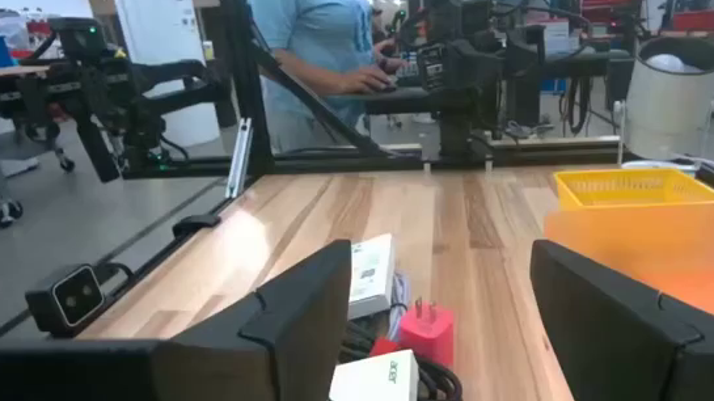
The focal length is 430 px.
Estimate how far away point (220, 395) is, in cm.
4.6
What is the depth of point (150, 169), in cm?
80.6
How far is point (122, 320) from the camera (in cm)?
40.1
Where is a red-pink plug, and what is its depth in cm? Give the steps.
Position in the image: (425, 332)
Endpoints: (403, 318), (453, 340)
Size in pixels = √((453 - 403)² + (340 - 318)²) = 55 px
Physical size ≈ 4.0 cm
Distance from the camera = focal length · physical size / size in pixels = 430 · 4.0 / 55 = 31.3 cm
